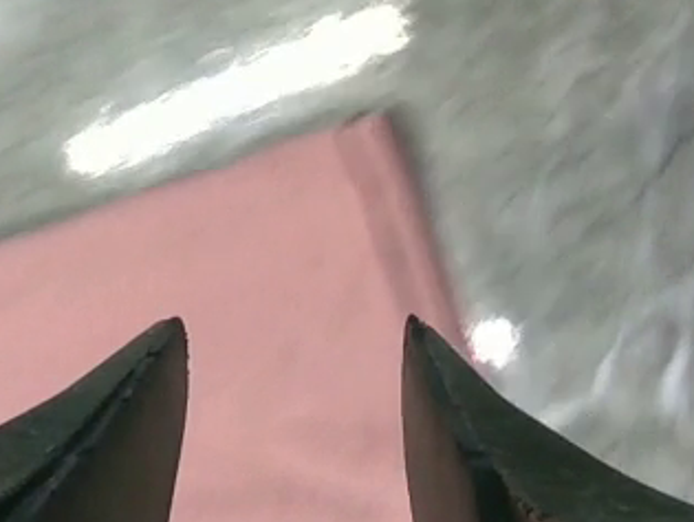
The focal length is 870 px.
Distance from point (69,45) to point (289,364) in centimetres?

10.7 cm

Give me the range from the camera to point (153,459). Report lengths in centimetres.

12.2 cm

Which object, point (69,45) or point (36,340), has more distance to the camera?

point (36,340)

